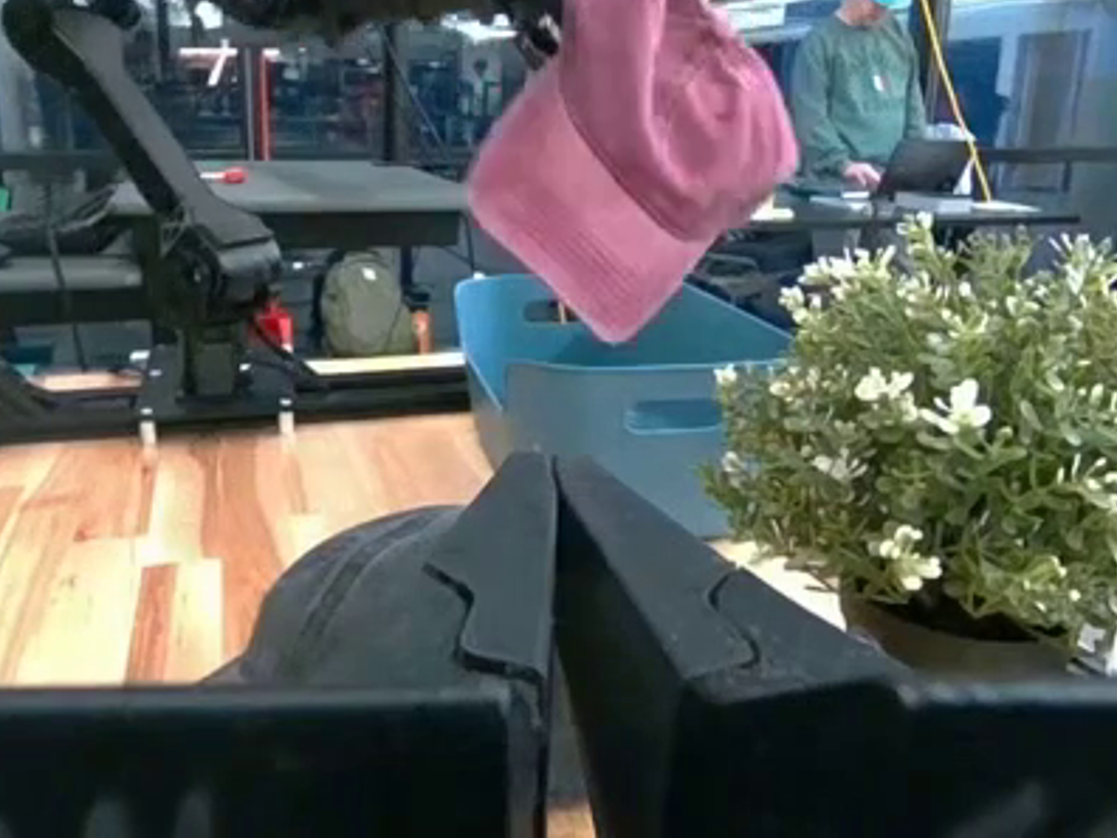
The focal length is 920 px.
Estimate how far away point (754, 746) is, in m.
0.050
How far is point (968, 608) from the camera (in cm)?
29.4
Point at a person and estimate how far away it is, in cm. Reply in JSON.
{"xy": [858, 80], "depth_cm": 318.5}
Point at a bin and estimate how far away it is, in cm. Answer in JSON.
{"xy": [613, 390], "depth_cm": 51.2}
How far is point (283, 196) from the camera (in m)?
1.146
